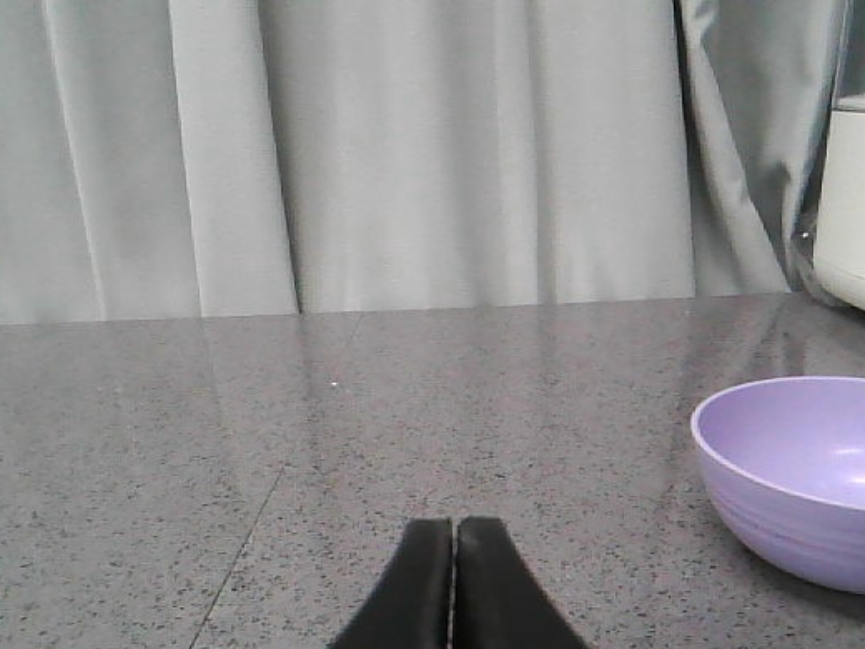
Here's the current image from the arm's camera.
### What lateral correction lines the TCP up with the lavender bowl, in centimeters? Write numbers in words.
Eighteen centimetres to the right.

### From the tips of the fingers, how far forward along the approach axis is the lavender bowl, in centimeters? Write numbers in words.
Twenty-four centimetres.

